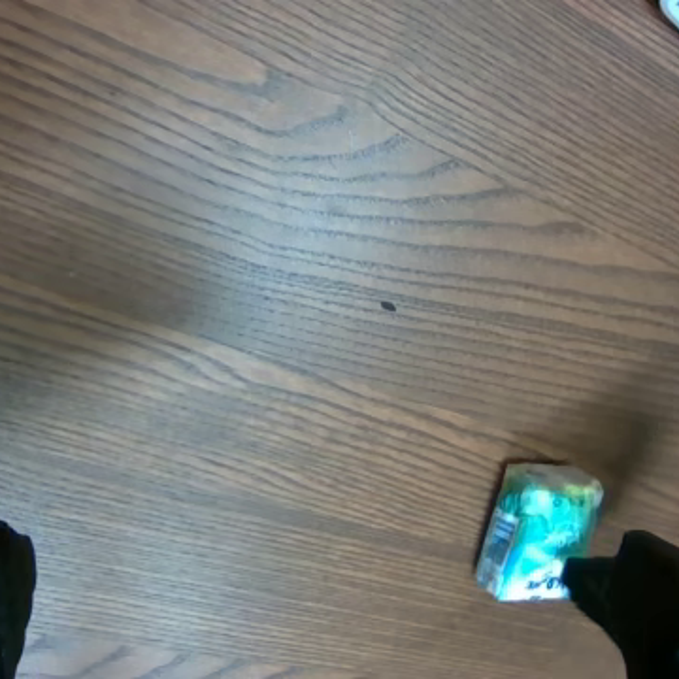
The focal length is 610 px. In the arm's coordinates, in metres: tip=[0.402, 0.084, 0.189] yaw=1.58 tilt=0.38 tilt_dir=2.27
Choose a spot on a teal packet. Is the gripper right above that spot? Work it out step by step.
Teal packet: at (547, 500)
Going straight down, the gripper lands at: (184, 326)
Gap right in the picture ≈ 0.182 m
Gap up in the picture ≈ -0.099 m
Picture right, in the arm's axes = (cos(yaw), sin(yaw)) = (cos(1.58), sin(1.58)) = (-0.009, 1.000)
Picture up, in the arm's axes = (-sin(yaw), cos(yaw)) = (-1.000, -0.009)
Move = gap right × picture right + gap up × picture up = 0.182 × (-0.009, 1.000) + (-0.099) × (-1.000, -0.009) = (0.097, 0.183) m
Target = tip + move = (0.402, 0.084) + (0.097, 0.183) = (0.499, 0.267) m
Length of the move = √(0.097² + 0.183²) = 0.207 m
Lined up (within 0.02 m)? 0.207 ≥ 0.02, so no
